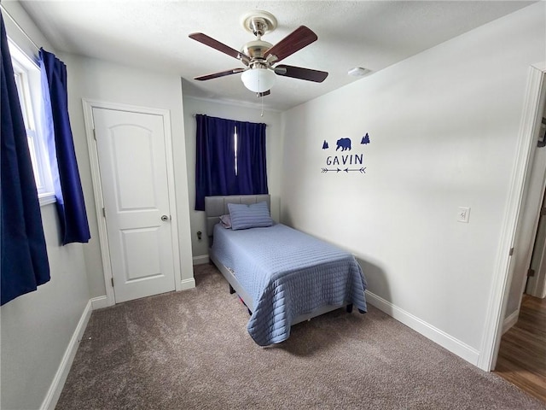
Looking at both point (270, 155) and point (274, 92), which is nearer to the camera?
point (274, 92)

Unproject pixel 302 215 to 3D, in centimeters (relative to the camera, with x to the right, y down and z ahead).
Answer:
(47, 17, 360)

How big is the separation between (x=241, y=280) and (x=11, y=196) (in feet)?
5.95

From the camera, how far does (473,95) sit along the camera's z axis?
1.69 m

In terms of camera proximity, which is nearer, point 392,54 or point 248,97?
point 392,54

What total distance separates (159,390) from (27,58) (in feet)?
7.72

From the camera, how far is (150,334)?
206cm

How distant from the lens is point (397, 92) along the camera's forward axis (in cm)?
219

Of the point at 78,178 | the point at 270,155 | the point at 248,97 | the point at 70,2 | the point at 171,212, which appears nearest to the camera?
the point at 70,2

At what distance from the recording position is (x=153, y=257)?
262 cm

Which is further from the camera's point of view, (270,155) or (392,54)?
(270,155)

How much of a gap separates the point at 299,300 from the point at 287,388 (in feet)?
2.03

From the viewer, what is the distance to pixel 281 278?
191cm

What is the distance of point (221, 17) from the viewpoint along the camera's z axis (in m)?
1.56

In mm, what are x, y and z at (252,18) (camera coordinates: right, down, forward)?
(-133, -1235, 1510)

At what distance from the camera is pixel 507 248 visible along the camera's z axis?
157cm

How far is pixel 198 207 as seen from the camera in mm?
3518

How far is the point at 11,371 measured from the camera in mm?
1079

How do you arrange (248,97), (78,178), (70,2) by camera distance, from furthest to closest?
1. (248,97)
2. (78,178)
3. (70,2)

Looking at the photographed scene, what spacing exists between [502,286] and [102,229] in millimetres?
3478

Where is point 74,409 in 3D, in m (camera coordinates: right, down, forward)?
(-1.22, 1.26, 1.41)

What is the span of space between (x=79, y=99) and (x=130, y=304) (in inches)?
83.7

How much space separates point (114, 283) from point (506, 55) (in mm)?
3876
